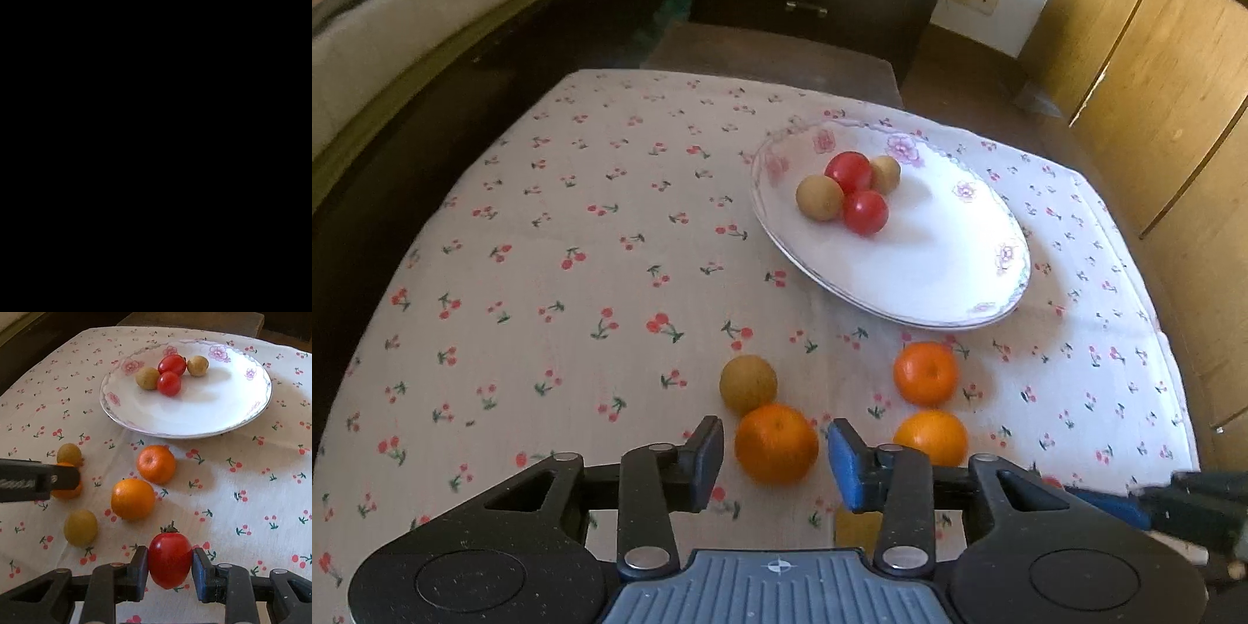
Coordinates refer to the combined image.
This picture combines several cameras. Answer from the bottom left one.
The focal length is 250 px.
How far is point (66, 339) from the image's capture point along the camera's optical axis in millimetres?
479

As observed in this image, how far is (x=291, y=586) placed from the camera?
74 millimetres

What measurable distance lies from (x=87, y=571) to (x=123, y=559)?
32 mm

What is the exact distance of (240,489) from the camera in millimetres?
211

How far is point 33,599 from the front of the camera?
0.071 m

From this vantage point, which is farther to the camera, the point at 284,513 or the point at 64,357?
the point at 64,357

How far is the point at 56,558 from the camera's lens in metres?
0.197

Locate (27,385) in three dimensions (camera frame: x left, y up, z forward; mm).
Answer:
(207, 137, 359)

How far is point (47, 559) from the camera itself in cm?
19.7

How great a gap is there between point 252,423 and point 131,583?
0.215m

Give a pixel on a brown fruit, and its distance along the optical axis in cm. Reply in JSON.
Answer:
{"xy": [80, 528], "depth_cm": 19.1}

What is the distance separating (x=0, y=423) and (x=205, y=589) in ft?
1.143

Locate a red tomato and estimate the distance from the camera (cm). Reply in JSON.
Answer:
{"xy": [170, 560], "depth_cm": 13.0}

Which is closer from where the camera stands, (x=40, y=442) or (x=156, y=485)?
(x=156, y=485)

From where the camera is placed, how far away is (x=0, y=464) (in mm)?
100

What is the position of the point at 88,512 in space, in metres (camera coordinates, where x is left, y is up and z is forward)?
(0.055, -0.035, 0.198)

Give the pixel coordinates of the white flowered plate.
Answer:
[234,421]

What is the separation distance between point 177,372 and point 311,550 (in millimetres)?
239

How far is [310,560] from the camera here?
0.542ft

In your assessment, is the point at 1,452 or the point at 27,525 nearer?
the point at 27,525
